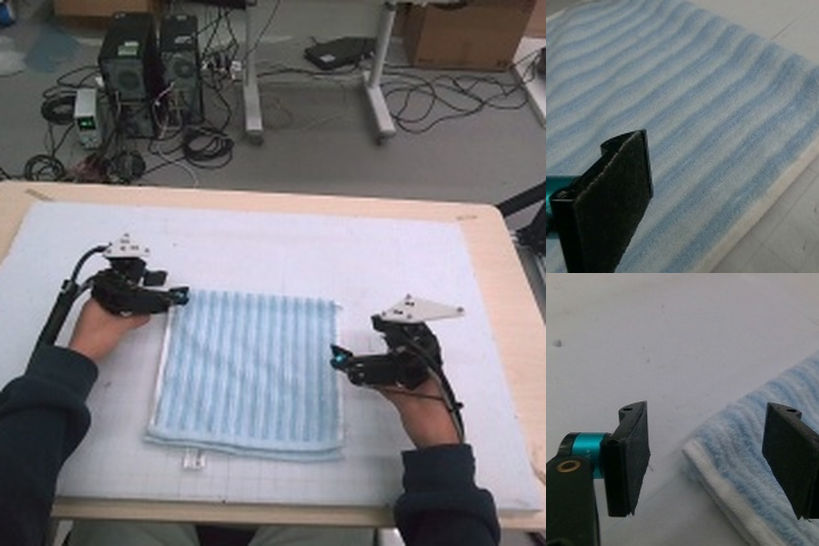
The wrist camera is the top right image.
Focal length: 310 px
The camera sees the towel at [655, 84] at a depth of 22.5 centimeters.
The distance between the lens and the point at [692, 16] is 26.7 centimeters.
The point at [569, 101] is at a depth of 23.3 centimeters.
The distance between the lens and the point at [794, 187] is 15.3 centimeters.
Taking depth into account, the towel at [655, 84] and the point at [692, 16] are 8.3 centimeters apart.
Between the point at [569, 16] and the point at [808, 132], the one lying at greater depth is the point at [569, 16].
